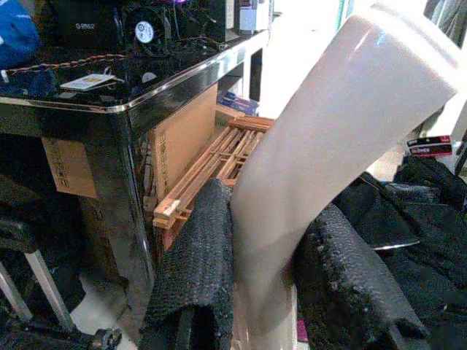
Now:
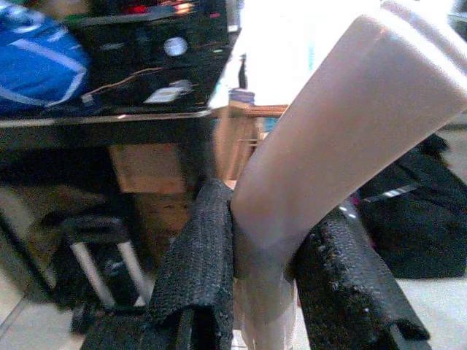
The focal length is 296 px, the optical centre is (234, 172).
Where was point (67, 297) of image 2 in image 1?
out of view
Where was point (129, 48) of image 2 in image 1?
[96, 29]
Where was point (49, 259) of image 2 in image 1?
out of view
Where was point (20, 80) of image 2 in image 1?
out of view
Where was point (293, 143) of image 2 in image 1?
moved
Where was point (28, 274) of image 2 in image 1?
out of view
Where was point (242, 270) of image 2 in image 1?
on the gripper
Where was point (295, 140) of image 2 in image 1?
moved
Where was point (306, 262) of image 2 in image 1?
on the gripper
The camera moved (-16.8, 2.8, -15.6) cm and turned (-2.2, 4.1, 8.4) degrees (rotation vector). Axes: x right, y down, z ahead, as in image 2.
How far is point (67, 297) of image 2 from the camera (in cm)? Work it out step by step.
Same point in image 1: out of view, so can't triangulate
Depth by eye: about 98.4 cm
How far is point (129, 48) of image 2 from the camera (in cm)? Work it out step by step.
Same point in image 1: (96, 29)
Lens distortion: small
Without the rotation = (96, 29) rotated by (2.2, -4.1, -8.4) degrees = (45, 33)
Disparity in x = 45 - 129 = -84 px
Pixels from centre = 45 - 234 = -189 px
Depth = (focal length * move right - pixels from centre * move ahead) / disparity = (296 * (-16.8) - (-189) * (-15.6)) / (-84) = (-4972.8 - 2948.4) / (-84) = -7921.2 / (-84) = 94.3 cm
